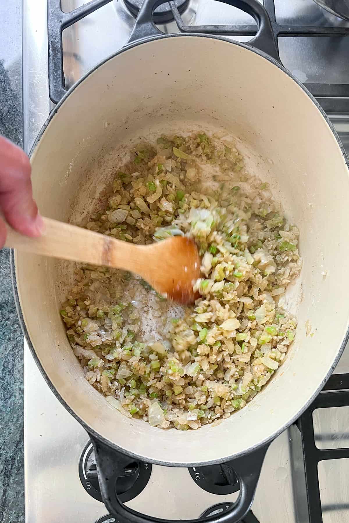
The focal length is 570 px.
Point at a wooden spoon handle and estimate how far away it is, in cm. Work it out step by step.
Position in the image: (75, 245)
Endpoints: (7, 234), (138, 256)
Apparent size = √((138 - 7)² + (256 - 234)²) = 133 px
Physical size ≈ 9.5 cm
Depth = focal length × physical size / apparent size = 570 × 9.5 / 133 = 40.7 cm
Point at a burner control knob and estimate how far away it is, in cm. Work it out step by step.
Position in the image: (123, 482)
Endpoints: (79, 470), (146, 483)
Apparent size = √((146 - 79)² + (483 - 470)²) = 68 px
Physical size ≈ 5.9 cm
Depth = focal length × physical size / apparent size = 570 × 5.9 / 68 = 49.5 cm
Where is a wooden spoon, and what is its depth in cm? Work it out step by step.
Position in the image: (119, 254)
Endpoints: (8, 230), (198, 273)
Apparent size = √((198 - 8)² + (273 - 230)²) = 195 px
Physical size ≈ 16.1 cm
Depth = focal length × physical size / apparent size = 570 × 16.1 / 195 = 47.1 cm
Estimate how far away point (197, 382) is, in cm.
52.4
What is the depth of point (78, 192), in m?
0.557
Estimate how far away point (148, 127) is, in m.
0.585
